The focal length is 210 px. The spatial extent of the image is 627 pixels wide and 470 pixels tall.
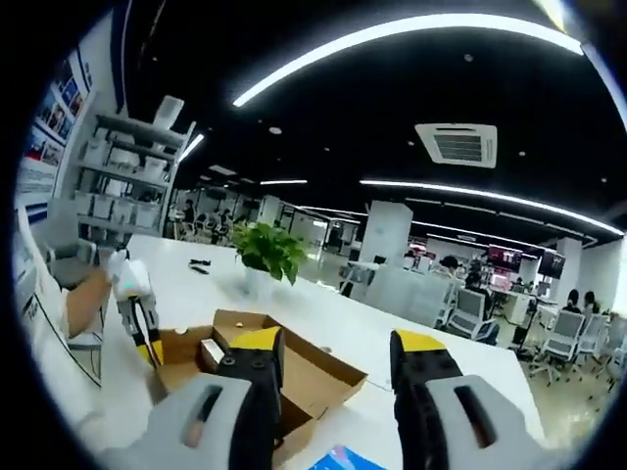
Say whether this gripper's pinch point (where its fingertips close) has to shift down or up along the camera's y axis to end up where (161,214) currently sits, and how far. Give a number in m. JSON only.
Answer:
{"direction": "up", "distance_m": 0.329}

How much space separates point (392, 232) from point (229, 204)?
4738 millimetres

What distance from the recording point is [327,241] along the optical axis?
5.509 m

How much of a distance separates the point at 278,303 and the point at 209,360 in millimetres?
564

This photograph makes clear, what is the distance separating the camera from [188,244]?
1.506m

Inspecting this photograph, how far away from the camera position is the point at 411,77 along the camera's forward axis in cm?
139.9

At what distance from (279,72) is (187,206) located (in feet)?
15.874

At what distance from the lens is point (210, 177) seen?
16.387ft

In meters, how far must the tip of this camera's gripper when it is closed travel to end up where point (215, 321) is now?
0.375

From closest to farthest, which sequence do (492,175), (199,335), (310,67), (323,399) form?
(323,399) → (199,335) → (310,67) → (492,175)

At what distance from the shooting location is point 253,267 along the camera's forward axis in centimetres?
82.8

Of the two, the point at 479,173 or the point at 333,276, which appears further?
the point at 333,276

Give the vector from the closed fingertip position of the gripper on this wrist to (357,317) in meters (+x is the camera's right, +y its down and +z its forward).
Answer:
(0.113, 0.312, 0.780)

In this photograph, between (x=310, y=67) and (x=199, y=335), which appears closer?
(x=199, y=335)

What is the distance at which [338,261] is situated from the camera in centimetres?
545.1

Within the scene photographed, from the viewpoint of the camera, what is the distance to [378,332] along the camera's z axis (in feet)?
2.537

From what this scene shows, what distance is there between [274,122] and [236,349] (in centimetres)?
352.4

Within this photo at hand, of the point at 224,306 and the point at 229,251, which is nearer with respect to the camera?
the point at 224,306

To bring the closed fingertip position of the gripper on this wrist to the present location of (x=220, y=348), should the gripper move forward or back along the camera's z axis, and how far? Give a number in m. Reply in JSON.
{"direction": "forward", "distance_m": 0.207}

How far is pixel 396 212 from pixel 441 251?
1688 mm

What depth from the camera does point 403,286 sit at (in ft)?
3.740

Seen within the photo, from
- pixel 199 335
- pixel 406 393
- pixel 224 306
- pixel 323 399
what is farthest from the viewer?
pixel 224 306

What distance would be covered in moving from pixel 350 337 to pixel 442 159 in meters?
2.659

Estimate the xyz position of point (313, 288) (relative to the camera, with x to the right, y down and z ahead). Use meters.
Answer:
(-0.108, 0.312, 1.274)

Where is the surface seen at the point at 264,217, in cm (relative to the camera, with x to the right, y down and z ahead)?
(-178.5, -56.3, 536.6)

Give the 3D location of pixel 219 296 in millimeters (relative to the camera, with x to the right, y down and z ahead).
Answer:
(-450, 235, 735)

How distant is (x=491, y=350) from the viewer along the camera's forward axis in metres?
0.625
